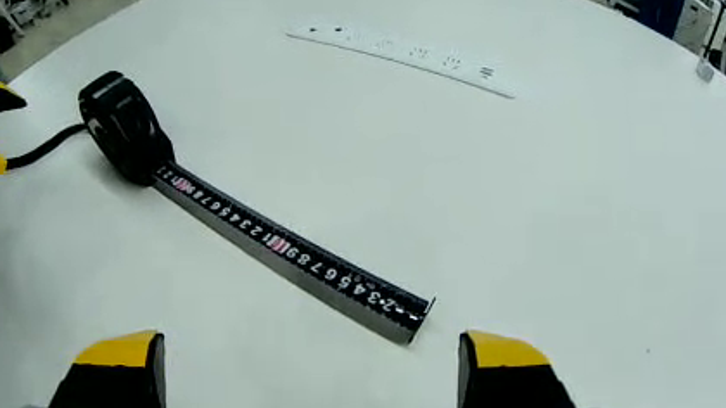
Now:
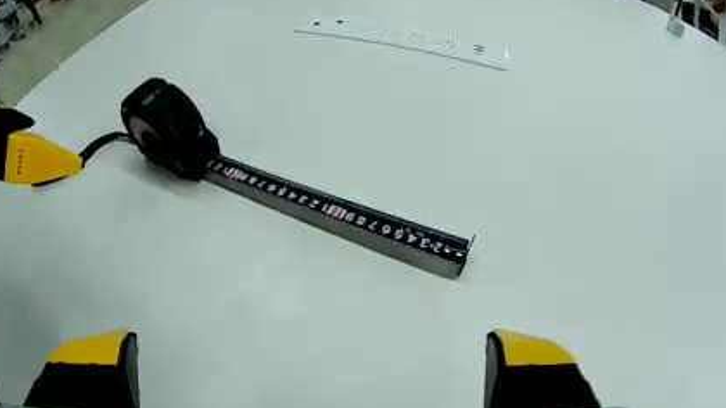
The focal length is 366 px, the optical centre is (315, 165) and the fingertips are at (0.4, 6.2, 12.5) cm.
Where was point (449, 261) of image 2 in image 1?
[399, 324]
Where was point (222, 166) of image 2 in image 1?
[171, 175]
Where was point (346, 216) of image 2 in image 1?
[288, 252]
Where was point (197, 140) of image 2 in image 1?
[147, 142]
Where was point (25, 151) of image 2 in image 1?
out of view
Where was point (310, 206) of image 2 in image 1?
[251, 233]
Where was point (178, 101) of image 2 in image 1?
[131, 97]
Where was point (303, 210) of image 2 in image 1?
[243, 237]
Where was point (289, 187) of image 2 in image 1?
[234, 207]
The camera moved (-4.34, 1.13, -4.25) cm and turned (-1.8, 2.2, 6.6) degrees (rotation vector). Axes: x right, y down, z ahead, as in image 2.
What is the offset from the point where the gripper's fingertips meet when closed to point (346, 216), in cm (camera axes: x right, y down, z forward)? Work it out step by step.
Same point in image 1: (288, 252)
Lens distortion: small
Corrected for the turn = (288, 252) rotated by (1.8, -2.2, -6.6) degrees = (284, 244)
Disparity in x = 284 - 346 = -62 px
Pixels from centre = 284 - 315 = -31 px
Depth = (focal length * move right - pixels from centre * move ahead) / disparity = (366 * (-4.34) - (-31) * (-4.25)) / (-62) = (-1588.44 - 131.75) / (-62) = -1720.19 / (-62) = 27.7 cm
Right of the camera = (x - centre x) * depth / focal length = (346 - 315) * 27.7 / 366 = 2.3 cm
Down from the camera = (y - centre y) * depth / focal length = (216 - 165) * 27.7 / 366 = 3.9 cm
Offset = (right, down, depth) - fingertips = (2.3, 3.9, 27.7) - (0.4, 6.2, 12.5) = (1.9, -2.3, 15.2) cm
Between the fingers? no
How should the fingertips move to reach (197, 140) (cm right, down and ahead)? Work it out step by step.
Same point in image 1: (147, 142)
Lens distortion: too large to triangulate
Depth: about 30.9 cm
Right of the camera: about -10.3 cm
Down from the camera: about -2.2 cm
Offset = (right, down, depth) - fingertips = (-10.3, -2.2, 30.9) - (0.4, 6.2, 12.5) = (-10.7, -8.4, 18.4) cm
Between the fingers? no
